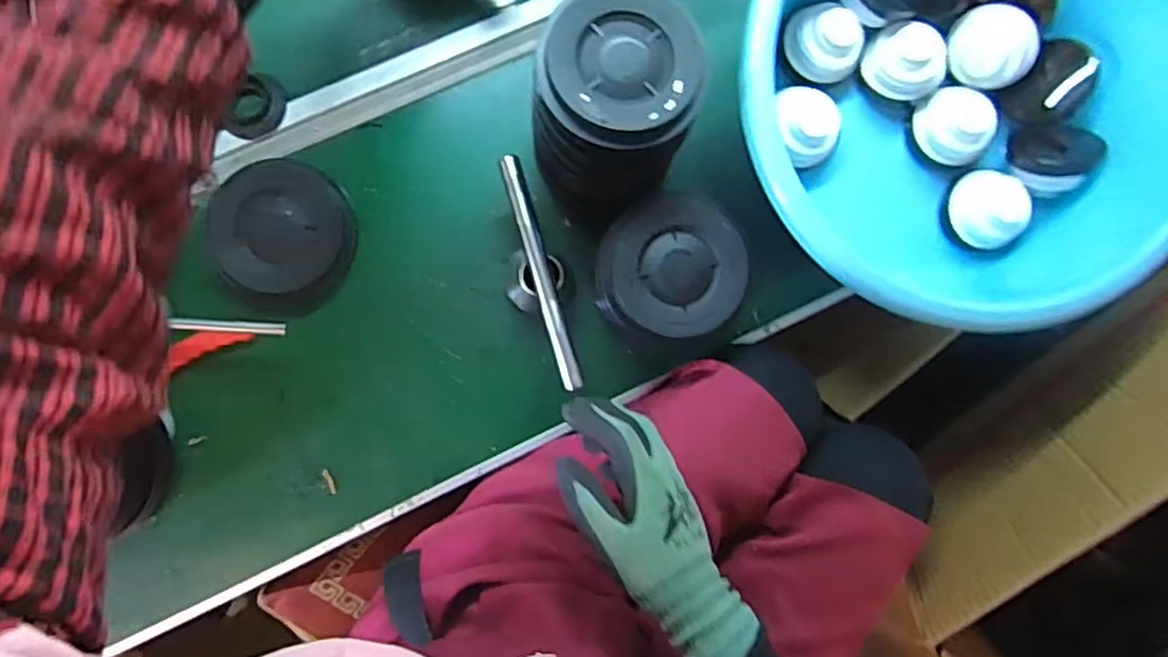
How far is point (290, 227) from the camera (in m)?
0.58
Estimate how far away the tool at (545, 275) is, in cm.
57.0
